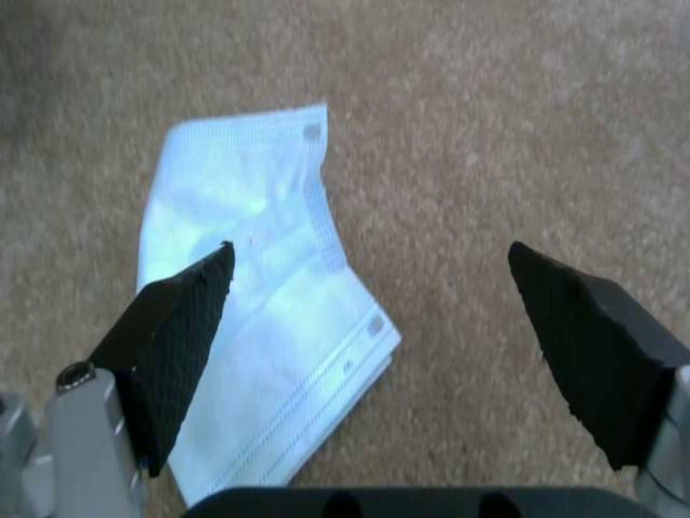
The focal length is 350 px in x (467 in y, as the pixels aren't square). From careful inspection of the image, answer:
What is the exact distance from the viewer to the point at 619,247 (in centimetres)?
17.9

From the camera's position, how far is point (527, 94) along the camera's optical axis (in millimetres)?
233

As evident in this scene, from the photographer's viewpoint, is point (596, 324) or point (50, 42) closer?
point (596, 324)

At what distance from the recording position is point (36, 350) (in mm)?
144

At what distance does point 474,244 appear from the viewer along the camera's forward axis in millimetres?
176

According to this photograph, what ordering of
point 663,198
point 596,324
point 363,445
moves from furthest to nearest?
point 663,198
point 363,445
point 596,324

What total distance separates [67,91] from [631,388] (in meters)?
0.291

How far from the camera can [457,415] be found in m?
0.139

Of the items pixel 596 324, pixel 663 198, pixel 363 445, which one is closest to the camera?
pixel 596 324

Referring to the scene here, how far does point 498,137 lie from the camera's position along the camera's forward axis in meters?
0.213

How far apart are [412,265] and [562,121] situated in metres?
0.137

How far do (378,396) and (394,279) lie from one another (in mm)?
43

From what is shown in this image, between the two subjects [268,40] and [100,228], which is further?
[268,40]

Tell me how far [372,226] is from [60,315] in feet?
0.474

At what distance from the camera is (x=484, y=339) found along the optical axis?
0.504 feet

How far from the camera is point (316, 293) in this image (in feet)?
0.502

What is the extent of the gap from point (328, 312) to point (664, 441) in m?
0.108

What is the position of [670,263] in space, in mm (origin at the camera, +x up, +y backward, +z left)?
(-3, -175, -163)

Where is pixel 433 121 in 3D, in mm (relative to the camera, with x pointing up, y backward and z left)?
(63, -217, -54)

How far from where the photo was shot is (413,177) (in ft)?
0.641

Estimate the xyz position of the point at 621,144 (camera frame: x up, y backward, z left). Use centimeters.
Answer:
(5.2, -21.4, -17.0)

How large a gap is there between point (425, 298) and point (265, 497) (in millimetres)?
122

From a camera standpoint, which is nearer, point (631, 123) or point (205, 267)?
point (205, 267)
